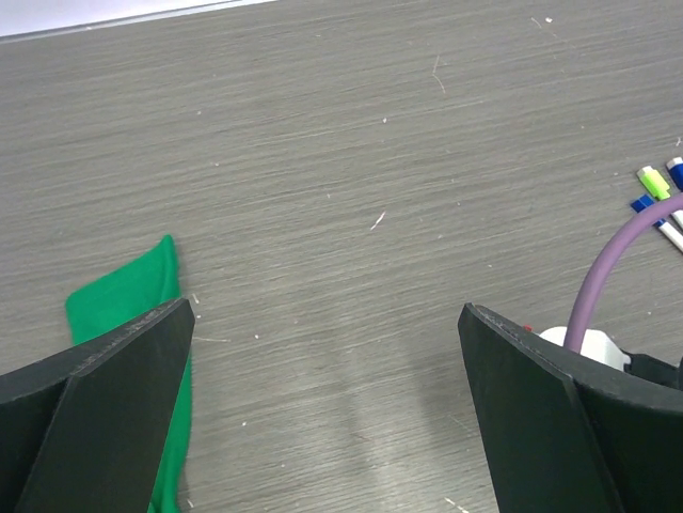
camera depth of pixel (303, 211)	18 inches
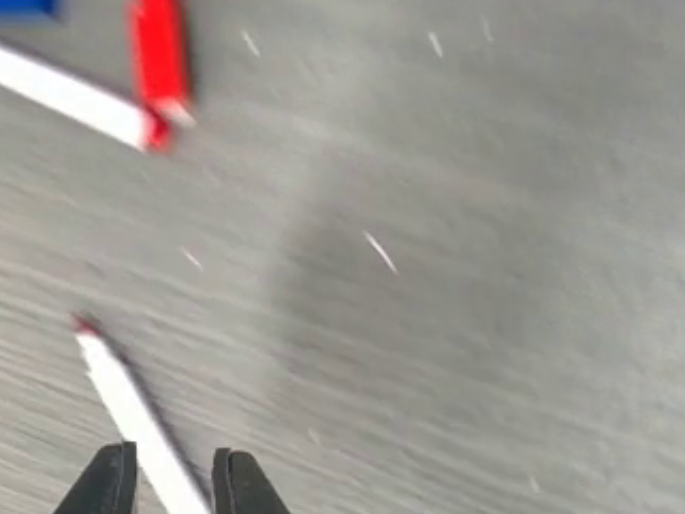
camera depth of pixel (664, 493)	9 inches
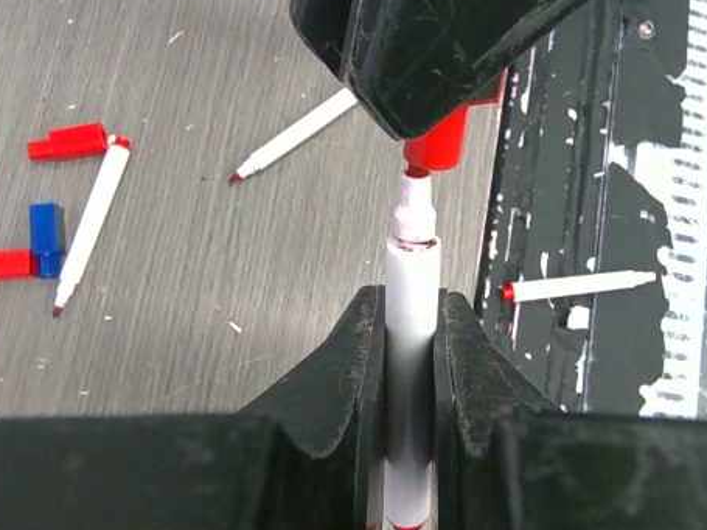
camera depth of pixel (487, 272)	14 inches
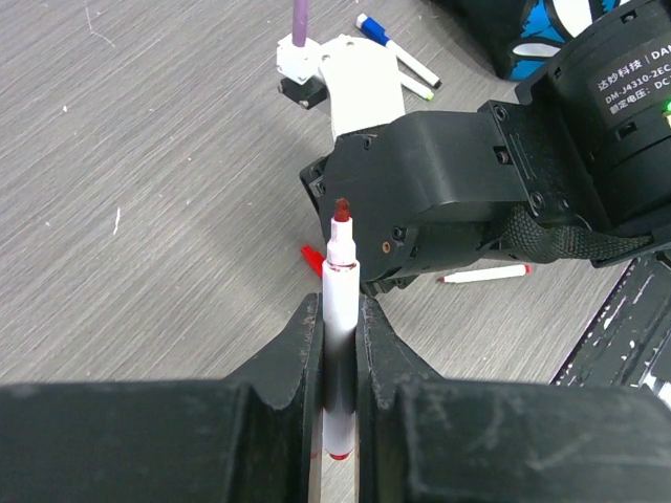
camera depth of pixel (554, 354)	16 inches
